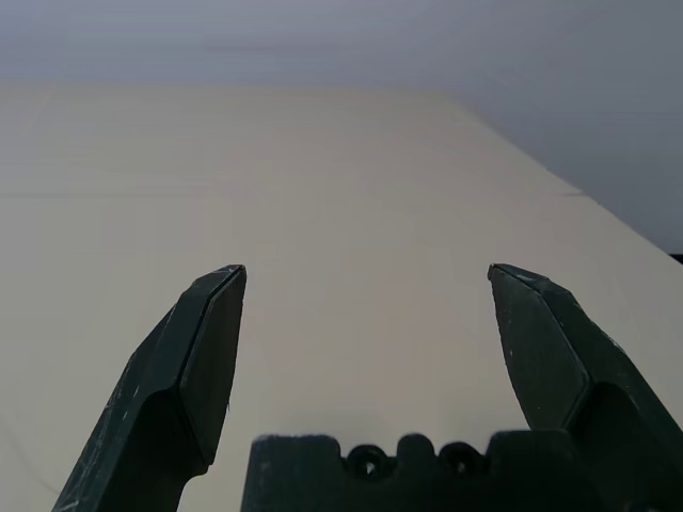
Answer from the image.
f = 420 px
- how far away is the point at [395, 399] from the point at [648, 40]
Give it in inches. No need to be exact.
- approximately 38 in
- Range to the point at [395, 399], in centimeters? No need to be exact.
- approximately 20 cm
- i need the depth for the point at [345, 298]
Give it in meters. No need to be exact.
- approximately 0.27 m
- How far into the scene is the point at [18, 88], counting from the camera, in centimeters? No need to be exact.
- approximately 72 cm
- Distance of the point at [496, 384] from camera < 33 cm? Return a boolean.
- true
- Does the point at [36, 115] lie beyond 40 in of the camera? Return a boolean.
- false
